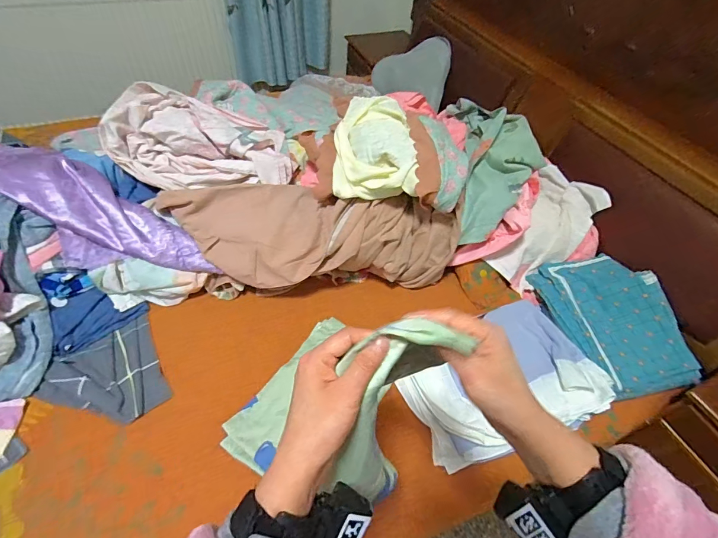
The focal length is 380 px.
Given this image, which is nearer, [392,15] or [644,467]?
[644,467]

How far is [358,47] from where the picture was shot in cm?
170.6

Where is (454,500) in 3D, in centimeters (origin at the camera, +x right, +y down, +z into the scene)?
(19.0, 46.3, 79.2)

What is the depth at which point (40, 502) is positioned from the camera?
72.7cm

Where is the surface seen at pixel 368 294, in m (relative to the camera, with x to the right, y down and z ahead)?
(0.024, 0.067, 1.064)

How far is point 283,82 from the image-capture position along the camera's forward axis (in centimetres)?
176.1

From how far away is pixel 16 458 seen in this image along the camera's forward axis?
756 mm

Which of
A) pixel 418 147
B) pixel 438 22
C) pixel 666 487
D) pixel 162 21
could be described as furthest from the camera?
pixel 162 21

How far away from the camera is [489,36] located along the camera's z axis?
1.170 metres

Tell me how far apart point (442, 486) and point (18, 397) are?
0.916 m

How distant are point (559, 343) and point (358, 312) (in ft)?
1.605

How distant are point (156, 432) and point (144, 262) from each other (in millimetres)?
395

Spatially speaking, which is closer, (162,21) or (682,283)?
(682,283)

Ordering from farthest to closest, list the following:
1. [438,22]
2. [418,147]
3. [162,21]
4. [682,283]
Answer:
[162,21]
[438,22]
[682,283]
[418,147]

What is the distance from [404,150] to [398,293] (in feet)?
1.360

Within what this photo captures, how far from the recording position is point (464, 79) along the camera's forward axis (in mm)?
1333

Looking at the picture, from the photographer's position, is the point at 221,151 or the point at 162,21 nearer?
the point at 221,151

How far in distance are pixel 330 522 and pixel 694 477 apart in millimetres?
1009

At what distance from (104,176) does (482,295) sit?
98.9 cm

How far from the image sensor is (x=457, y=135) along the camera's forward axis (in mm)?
1052

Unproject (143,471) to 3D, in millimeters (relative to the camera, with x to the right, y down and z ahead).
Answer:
(-429, 400, 763)

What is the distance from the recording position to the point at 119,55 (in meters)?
1.700

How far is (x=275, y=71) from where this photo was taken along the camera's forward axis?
1.714 meters
